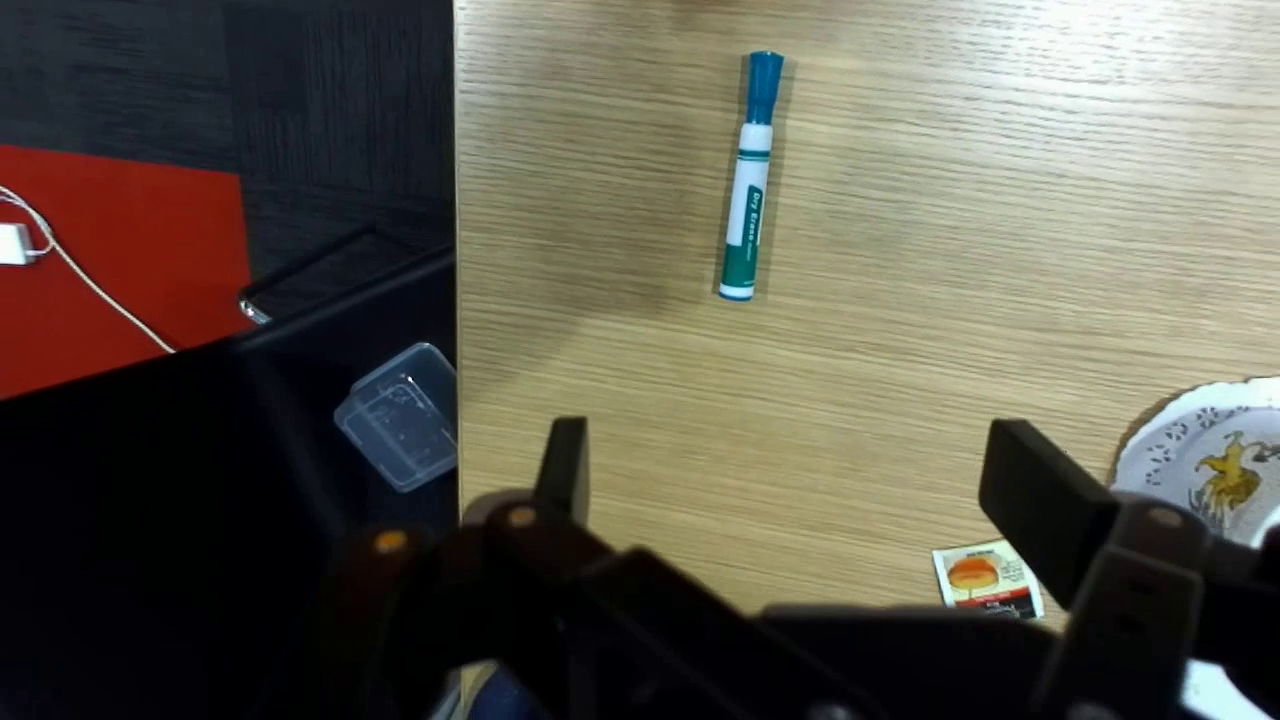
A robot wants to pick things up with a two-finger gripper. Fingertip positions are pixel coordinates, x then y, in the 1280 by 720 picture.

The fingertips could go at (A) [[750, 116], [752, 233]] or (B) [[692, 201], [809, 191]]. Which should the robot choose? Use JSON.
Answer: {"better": "B", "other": "too_narrow"}

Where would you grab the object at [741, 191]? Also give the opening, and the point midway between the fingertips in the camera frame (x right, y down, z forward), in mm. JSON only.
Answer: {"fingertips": [[716, 178], [785, 185]], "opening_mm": 38, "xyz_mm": [58, -101, 409]}

